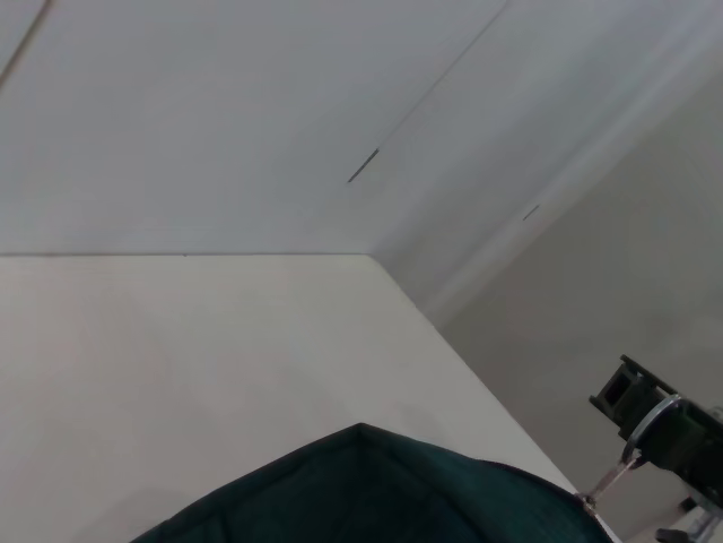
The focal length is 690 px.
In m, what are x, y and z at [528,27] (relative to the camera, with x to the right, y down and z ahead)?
(0.161, -0.229, 0.645)

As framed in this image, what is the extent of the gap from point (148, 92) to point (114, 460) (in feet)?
0.671

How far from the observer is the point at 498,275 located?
1.736 meters

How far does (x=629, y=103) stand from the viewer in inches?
45.25

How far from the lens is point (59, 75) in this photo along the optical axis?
0.340m

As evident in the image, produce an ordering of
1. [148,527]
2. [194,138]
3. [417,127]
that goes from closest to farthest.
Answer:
1. [148,527]
2. [194,138]
3. [417,127]

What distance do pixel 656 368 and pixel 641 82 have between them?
82.1cm

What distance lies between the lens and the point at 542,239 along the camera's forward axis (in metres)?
1.690

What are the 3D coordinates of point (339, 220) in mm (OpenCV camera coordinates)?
(-16, -58, 731)

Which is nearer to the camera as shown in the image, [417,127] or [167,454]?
[167,454]

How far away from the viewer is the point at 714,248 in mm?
1568

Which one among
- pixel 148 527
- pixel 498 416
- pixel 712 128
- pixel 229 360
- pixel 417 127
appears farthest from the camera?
pixel 712 128

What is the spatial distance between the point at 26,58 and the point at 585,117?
2.910 feet

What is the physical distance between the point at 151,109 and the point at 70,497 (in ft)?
0.705

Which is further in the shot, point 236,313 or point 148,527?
point 236,313

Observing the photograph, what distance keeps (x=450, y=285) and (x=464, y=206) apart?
438mm

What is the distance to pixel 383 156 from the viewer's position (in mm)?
669

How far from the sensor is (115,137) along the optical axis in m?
0.402

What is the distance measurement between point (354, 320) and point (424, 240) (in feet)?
1.016

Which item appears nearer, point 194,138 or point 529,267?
point 194,138

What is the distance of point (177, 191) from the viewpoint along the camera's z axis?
49.0 centimetres

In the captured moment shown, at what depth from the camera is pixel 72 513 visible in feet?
1.104

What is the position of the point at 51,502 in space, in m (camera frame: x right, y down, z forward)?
(-0.145, 0.109, 0.332)
